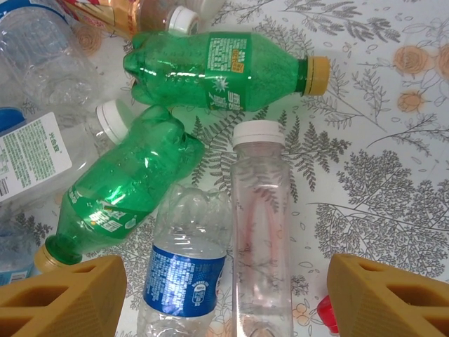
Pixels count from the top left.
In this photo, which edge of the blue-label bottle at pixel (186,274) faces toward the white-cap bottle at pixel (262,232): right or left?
right
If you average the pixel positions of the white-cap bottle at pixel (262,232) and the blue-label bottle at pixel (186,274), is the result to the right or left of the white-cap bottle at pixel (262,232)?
left
